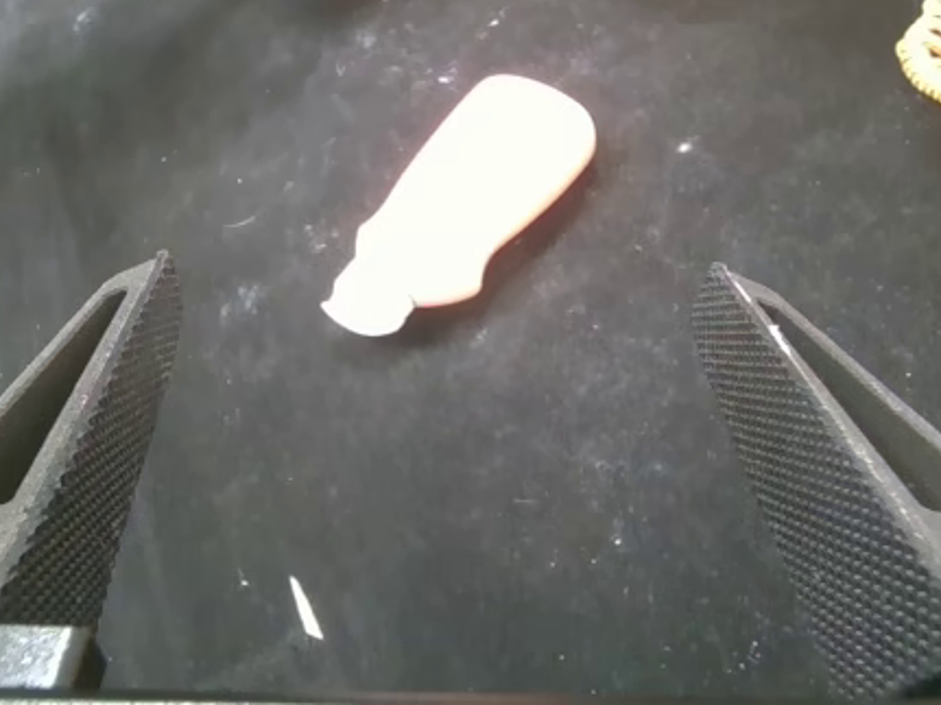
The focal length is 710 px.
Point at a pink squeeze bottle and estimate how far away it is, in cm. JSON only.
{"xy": [477, 193], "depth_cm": 26.0}
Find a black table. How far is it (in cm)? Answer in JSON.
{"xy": [129, 160], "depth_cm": 38.2}
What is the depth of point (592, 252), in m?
0.256
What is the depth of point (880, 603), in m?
0.079
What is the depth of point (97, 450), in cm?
9.2
